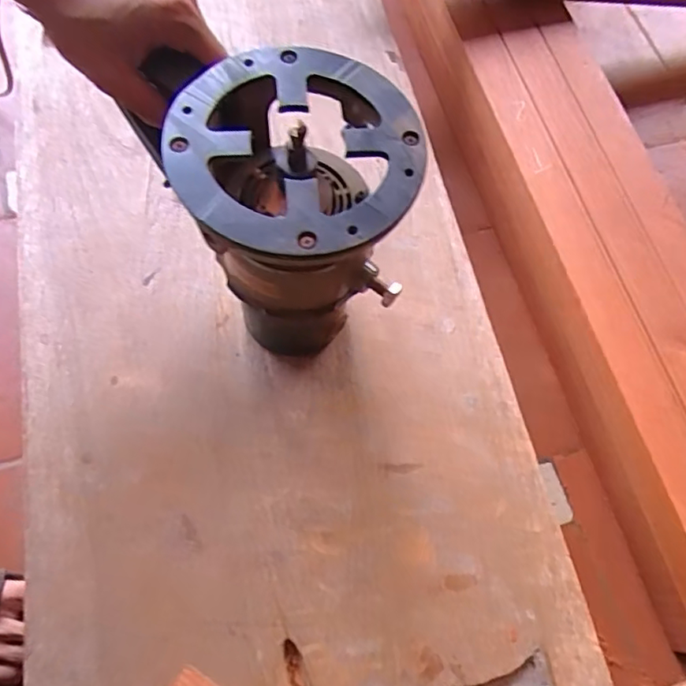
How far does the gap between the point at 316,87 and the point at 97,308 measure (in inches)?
11.76

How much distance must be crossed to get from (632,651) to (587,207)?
0.471 meters

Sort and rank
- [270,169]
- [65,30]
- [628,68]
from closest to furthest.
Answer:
[65,30]
[270,169]
[628,68]

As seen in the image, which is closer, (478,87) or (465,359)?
(465,359)

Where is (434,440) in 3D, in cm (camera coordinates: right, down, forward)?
(8.1, 8.7, 52.7)

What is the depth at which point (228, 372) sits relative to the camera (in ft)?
1.767

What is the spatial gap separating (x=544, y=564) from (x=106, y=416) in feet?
1.290

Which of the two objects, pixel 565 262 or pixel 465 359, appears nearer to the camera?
pixel 465 359

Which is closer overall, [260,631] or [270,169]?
[270,169]

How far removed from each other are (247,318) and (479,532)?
279 mm

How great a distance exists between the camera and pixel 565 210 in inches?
26.64

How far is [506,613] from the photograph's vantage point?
0.479 metres

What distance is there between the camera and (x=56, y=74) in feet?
2.100

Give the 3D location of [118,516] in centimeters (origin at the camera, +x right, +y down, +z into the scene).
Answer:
(-18.2, 14.1, 48.2)

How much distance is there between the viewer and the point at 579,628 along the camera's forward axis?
0.481m

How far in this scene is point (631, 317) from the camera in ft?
2.052

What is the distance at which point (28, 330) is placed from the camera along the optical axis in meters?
0.536

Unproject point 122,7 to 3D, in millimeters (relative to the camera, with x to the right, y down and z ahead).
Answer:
(-131, -199, 351)

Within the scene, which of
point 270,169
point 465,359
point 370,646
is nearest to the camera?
point 270,169

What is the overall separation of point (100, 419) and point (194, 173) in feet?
0.868

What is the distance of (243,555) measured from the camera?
0.479m

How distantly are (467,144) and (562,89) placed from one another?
12.8 cm

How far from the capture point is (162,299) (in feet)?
1.832
